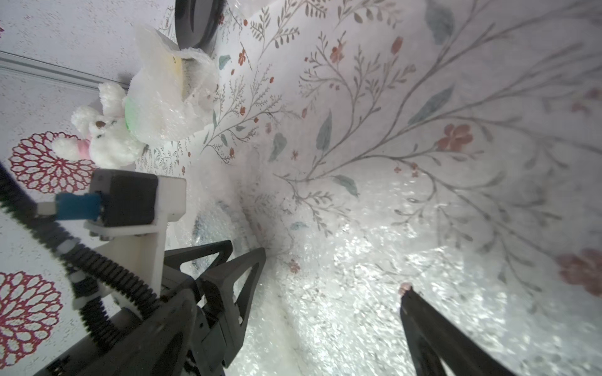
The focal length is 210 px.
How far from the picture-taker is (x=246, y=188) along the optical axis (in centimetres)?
26.1

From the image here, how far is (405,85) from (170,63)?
293 mm

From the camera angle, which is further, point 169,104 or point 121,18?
point 121,18

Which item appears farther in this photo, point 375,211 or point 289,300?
point 289,300

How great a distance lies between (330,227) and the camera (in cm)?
18.0

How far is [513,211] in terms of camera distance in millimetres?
106

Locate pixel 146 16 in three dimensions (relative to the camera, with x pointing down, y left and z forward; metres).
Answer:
(-0.372, 0.362, 0.498)

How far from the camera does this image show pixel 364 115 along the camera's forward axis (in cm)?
15.7

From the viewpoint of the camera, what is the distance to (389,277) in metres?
0.15

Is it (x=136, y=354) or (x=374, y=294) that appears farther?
(x=374, y=294)

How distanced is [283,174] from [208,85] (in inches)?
7.29

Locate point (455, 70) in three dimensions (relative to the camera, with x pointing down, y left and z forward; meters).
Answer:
(-0.061, -0.090, 0.120)

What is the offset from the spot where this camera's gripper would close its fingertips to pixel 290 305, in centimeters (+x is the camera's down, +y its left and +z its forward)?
(6.5, 0.9, 12.0)

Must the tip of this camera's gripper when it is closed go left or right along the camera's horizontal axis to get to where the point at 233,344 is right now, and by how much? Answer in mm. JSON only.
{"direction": "left", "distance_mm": 53}

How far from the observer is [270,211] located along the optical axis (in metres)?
0.23

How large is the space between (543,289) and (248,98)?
0.28 meters

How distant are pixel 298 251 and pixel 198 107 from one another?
0.737ft

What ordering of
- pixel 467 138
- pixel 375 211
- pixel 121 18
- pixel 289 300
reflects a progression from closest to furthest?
pixel 467 138 → pixel 375 211 → pixel 289 300 → pixel 121 18

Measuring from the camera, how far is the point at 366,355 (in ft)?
0.53

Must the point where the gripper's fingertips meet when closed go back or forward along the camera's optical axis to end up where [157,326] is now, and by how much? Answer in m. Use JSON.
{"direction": "back", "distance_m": 0.023}

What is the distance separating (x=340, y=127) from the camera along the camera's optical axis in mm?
171

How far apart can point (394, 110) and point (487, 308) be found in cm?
11.9

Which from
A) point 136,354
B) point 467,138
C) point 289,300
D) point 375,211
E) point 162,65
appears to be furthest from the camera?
point 162,65

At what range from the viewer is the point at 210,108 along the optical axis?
309mm

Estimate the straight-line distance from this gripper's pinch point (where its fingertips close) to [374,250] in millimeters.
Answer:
81

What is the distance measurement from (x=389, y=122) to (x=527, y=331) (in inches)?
4.96

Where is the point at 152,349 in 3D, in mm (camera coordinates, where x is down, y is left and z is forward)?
(51, 48, 70)
